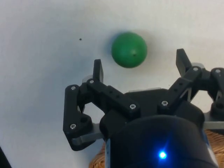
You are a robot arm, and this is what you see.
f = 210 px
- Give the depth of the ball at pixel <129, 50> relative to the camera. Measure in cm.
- roughly 24.1 cm
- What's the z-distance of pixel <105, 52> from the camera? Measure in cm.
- roughly 28.8 cm
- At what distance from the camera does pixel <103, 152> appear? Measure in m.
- roughly 0.351 m
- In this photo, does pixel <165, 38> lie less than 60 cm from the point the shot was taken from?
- yes
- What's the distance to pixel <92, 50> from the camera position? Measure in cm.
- roughly 28.5 cm
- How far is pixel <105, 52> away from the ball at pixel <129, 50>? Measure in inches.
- roughly 2.1 in
